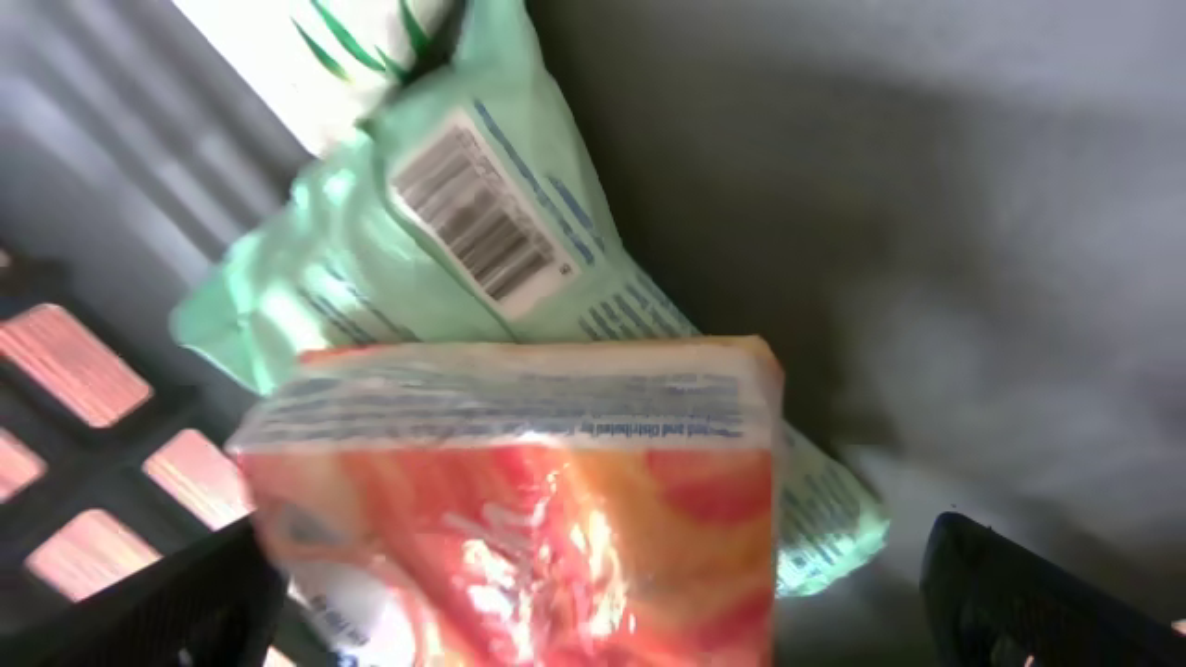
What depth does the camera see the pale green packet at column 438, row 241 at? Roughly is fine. 9 cm from the camera.
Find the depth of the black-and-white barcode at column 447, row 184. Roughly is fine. Roughly 9 cm from the viewpoint.
